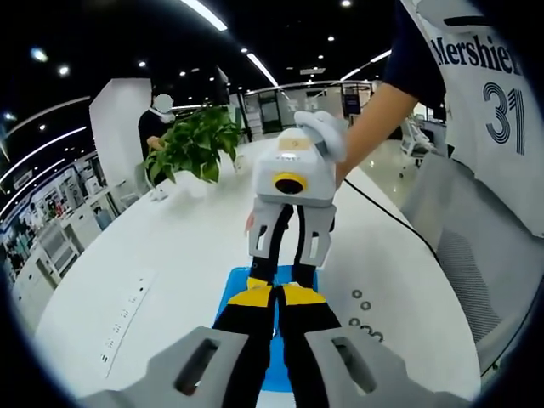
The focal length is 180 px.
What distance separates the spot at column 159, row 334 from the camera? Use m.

0.191 metres

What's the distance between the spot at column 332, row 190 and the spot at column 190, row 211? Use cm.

54.1 centimetres

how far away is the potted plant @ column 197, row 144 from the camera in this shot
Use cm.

50.0 centimetres

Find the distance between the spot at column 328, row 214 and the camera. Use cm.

17.7 centimetres

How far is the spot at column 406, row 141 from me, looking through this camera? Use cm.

177.1 centimetres

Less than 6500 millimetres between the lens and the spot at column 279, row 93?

Yes

